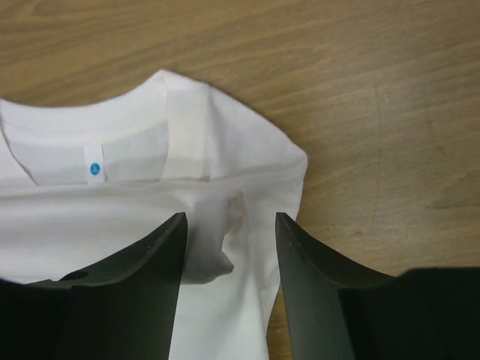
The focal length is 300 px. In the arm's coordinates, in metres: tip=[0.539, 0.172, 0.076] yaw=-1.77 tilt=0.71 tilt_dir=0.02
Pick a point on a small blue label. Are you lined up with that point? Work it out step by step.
Small blue label: pixel (94, 168)
Spot straight below the gripper: (242, 202)
Gap right in the image ≈ -0.114 m
Gap up in the image ≈ 0.018 m
Image right, in the arm's axes = (cos(yaw), sin(yaw)) = (cos(-1.77), sin(-1.77)) = (-0.198, -0.980)
Image up, in the arm's axes = (-sin(yaw), cos(yaw)) = (0.980, -0.198)
Move = gap right × image right + gap up × image up = -0.114 × (-0.198, -0.980) + 0.018 × (0.980, -0.198) = (0.040, 0.108) m
New position = tip + move = (0.539, 0.172) + (0.040, 0.108) = (0.579, 0.280) m
Distance to move = √(0.040² + 0.108²) = 0.115 m
Lined up (within 0.02 m)? 0.115 ≥ 0.02, so no
